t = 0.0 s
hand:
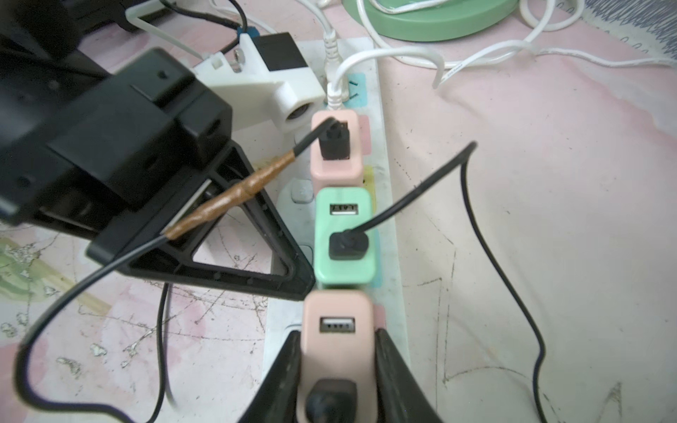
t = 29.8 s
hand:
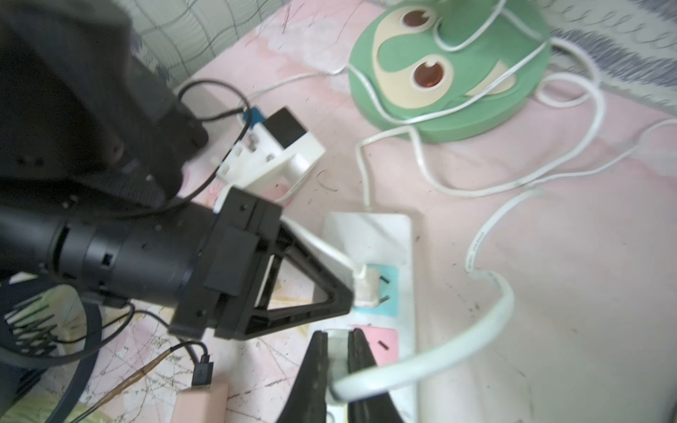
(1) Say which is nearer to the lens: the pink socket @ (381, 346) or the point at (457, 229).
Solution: I'd say the pink socket @ (381, 346).
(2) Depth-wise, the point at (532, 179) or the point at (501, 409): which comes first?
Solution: The point at (501, 409) is nearer.
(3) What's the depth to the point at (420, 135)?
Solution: Estimated at 0.253 m.
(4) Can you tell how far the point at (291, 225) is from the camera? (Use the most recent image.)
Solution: It's 0.156 m away.
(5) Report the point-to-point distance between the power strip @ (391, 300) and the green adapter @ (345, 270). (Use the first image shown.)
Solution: They're about 0.056 m apart.
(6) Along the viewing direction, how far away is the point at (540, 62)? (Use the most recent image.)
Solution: It's about 0.233 m away.
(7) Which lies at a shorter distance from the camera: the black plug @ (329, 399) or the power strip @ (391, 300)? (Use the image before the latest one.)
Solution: The black plug is nearer the lens.
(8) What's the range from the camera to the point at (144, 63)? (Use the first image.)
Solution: 0.086 m from the camera.
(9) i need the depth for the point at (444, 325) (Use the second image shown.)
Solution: The depth is 0.191 m.
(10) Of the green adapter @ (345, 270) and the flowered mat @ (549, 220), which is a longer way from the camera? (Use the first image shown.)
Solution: The flowered mat sits farther back.
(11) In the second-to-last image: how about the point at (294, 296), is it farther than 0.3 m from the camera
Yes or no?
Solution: No.
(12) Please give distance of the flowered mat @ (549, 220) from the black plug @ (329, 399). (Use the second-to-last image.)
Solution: About 0.199 m.
